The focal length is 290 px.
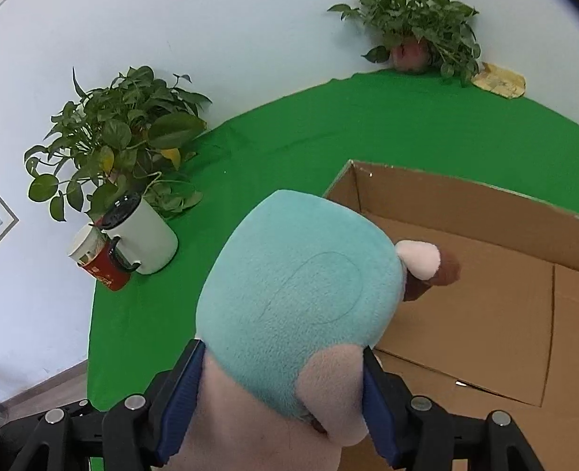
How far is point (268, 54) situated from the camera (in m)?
0.76

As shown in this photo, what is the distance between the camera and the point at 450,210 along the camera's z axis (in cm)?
28.0

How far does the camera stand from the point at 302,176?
1.559 feet

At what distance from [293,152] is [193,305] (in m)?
0.35

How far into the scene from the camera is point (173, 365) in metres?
0.28

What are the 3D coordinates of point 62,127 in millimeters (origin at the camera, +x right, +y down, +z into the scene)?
(-512, -269, 483)

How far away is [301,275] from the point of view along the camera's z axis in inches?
4.21

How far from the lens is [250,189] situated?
1.624ft

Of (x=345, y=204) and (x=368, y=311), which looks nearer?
(x=368, y=311)

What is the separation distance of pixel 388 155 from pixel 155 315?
435 millimetres

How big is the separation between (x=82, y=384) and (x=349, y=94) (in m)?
1.65

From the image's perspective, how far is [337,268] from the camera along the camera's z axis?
10.9 cm

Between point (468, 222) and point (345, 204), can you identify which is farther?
point (345, 204)

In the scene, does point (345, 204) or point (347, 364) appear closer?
point (347, 364)

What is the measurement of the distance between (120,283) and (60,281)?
0.74m

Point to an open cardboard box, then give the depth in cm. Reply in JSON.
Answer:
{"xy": [510, 299], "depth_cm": 21.7}

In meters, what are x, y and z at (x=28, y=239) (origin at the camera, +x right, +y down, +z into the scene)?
(-0.912, -0.020, 0.712)

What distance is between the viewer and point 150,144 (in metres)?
0.51
